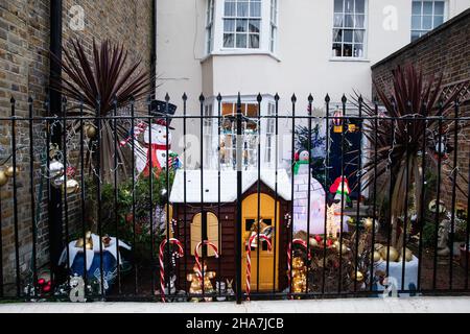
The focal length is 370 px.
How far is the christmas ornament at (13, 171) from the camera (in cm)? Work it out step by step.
Edges: (5, 171), (19, 171)
True size ≈ 11.6 cm
Size in pixels = 19 − 5 = 14 px
Distance from the camera = focal length × true size / size in pixels = 370 × 11.6 / 14 = 306.6 cm
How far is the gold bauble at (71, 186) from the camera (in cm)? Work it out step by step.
Edges: (61, 187), (80, 187)
True size ≈ 17.5 cm
Size in pixels = 80 − 61 = 19 px
Distance from the camera = focal length × true size / size in pixels = 370 × 17.5 / 19 = 340.8 cm
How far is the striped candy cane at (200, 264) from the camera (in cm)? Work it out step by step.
Edges: (202, 240), (202, 280)
True size ≈ 39.6 cm
Size in pixels = 280 − 240 = 40 px
Distance from the camera = focal length × true size / size in pixels = 370 × 39.6 / 40 = 366.3 cm
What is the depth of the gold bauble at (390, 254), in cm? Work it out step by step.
Edges: (379, 253), (399, 253)
True size ≈ 19.1 cm
Size in pixels = 399 − 379 = 20 px
Distance from the camera = focal length × true size / size in pixels = 370 × 19.1 / 20 = 353.4 cm
